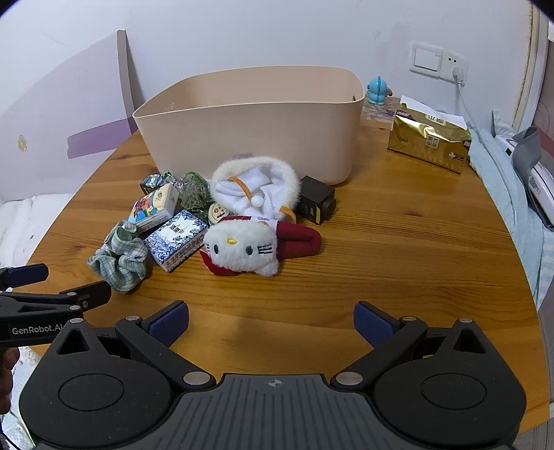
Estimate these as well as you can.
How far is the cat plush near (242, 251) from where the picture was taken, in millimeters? I'd say 219 millimeters.
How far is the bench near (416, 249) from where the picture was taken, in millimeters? I'd say 249 millimeters.
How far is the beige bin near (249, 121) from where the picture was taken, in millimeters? I'd say 248 millimeters.
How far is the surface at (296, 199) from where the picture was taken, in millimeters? I'd say 251 millimeters.
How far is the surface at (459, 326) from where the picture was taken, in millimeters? I'd say 74 millimeters.
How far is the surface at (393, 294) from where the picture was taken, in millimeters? I'd say 219 millimeters.
